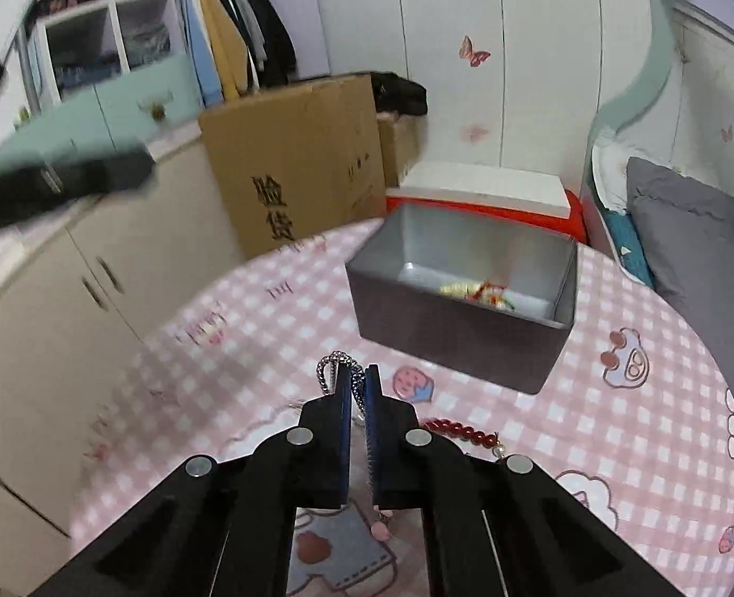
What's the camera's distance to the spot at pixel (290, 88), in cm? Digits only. 73.4
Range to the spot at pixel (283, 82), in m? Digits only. 1.099
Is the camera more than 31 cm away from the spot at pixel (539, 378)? No.
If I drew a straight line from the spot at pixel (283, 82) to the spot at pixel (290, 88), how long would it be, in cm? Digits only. 50.6
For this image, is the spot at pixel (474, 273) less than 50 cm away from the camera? Yes.
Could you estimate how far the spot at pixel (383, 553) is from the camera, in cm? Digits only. 13.3
